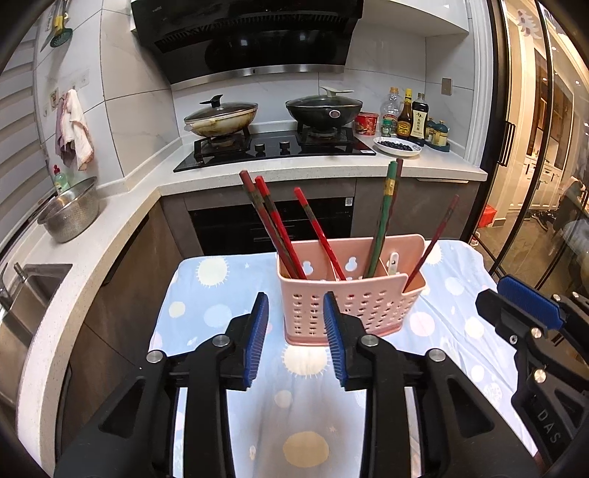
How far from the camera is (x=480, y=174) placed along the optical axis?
701 mm

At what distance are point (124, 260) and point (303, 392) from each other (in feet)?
1.770

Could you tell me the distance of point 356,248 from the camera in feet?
0.893

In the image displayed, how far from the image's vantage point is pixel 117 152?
22.24 inches

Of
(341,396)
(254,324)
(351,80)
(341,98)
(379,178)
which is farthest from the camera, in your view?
(351,80)

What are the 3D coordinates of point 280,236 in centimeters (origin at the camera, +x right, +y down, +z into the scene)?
(-1.5, -0.2, 24.4)

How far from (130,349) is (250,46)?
4.035ft

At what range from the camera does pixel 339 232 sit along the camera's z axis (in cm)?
86.3

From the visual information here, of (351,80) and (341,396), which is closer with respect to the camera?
(341,396)

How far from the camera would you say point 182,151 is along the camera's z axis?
97.9 cm

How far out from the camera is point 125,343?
42.2 cm

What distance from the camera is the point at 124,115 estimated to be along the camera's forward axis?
56.9 cm

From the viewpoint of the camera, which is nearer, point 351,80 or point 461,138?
point 461,138

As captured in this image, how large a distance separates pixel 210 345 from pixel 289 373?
0.242 metres

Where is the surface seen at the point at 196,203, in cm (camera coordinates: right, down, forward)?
(-34.1, -12.1, 72.5)

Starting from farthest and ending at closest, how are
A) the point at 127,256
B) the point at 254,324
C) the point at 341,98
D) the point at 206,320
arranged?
the point at 341,98 > the point at 127,256 > the point at 206,320 > the point at 254,324

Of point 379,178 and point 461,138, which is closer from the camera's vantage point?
point 379,178

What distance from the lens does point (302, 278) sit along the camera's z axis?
0.276 m

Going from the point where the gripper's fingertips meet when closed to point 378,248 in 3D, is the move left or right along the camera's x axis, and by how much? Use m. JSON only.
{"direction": "right", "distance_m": 0.100}

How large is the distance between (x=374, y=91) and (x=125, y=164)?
1245 millimetres

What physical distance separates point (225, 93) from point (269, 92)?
0.232 m

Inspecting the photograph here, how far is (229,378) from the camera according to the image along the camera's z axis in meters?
0.064

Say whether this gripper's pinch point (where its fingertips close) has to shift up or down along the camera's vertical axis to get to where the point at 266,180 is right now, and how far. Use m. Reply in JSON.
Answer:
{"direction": "up", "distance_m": 0.215}

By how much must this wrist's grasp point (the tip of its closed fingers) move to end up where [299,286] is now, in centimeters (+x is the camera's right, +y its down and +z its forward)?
(0.5, 1.3, 8.9)

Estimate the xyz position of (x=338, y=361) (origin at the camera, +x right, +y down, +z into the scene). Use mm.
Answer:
(17, 47, 77)

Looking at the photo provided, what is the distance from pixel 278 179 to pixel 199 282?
41.7 cm

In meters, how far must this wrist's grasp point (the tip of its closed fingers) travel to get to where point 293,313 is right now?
0.135
